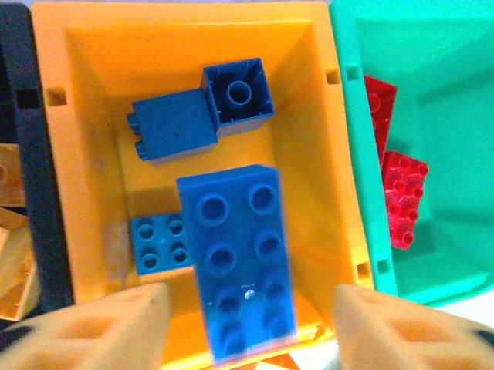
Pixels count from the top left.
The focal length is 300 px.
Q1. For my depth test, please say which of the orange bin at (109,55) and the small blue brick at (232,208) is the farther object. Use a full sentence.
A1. Comparing the small blue brick at (232,208) and the orange bin at (109,55), the more distant object is the orange bin.

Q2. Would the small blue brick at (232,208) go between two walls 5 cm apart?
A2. yes

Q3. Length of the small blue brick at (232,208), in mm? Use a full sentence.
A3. The physical length of the small blue brick at (232,208) comes to roughly 64 mm.

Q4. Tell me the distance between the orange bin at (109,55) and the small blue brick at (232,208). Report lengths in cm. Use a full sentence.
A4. The orange bin at (109,55) and the small blue brick at (232,208) sit about 9.2 cm from each other.

